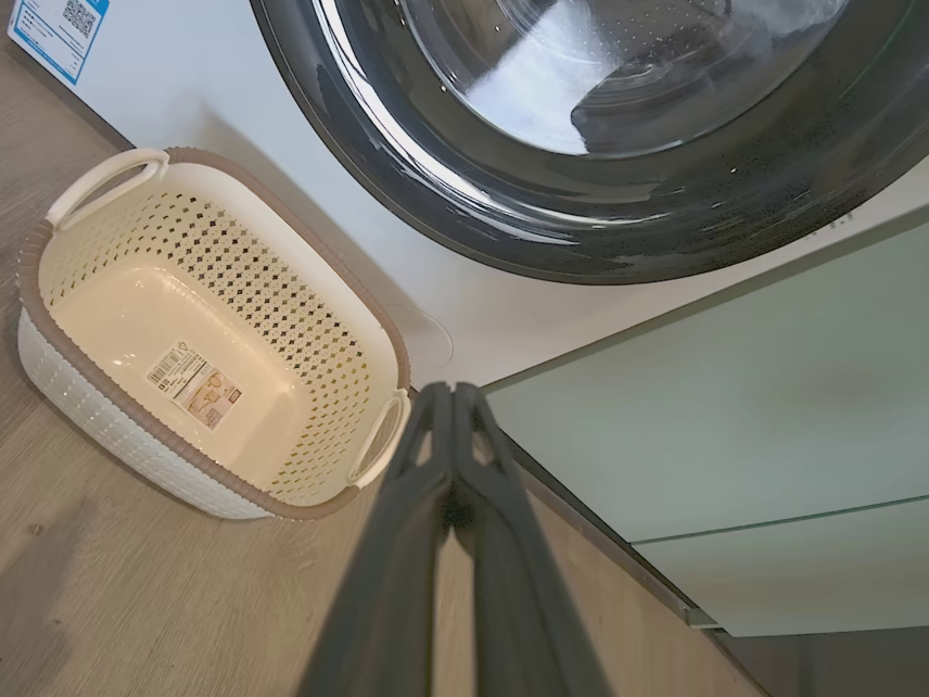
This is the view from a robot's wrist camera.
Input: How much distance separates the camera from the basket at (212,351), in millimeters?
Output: 544 millimeters
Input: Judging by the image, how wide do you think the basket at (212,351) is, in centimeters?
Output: 30.0 centimeters
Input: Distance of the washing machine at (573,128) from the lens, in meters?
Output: 0.412 meters
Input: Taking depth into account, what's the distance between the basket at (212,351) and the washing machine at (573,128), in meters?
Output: 0.407 meters
